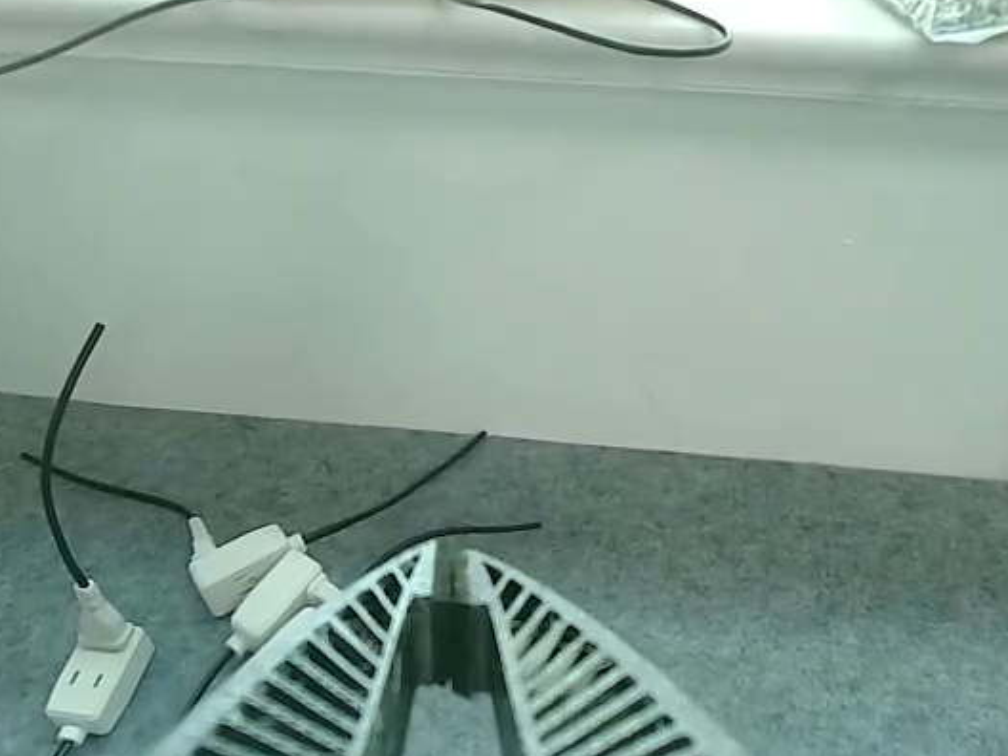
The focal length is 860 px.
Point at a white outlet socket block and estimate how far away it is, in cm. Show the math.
Position in the image: (96, 682)
Edges: (68, 660), (133, 694)
Size in pixels = √((133 - 68)² + (694 - 660)²) = 73 px
Real size ≈ 3.4 cm
Depth = focal length · real size / size in pixels = 860 · 3.4 / 73 = 40.1 cm
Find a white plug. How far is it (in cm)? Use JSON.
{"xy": [296, 585], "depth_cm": 42.7}
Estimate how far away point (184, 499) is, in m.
0.500
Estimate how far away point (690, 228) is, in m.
0.409
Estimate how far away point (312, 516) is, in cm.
49.1
